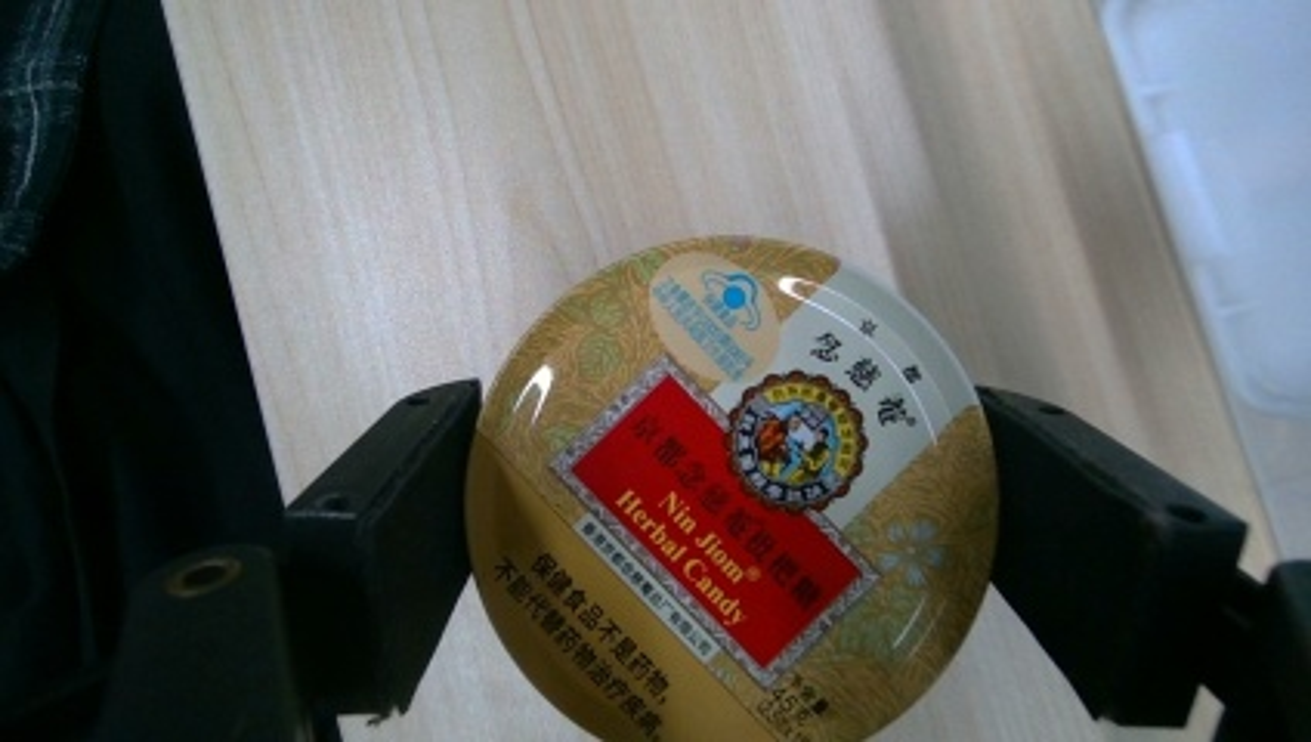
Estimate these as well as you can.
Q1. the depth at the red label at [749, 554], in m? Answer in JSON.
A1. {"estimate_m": 0.075}

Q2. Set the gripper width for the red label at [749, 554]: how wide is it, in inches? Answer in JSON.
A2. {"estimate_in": 0.5}

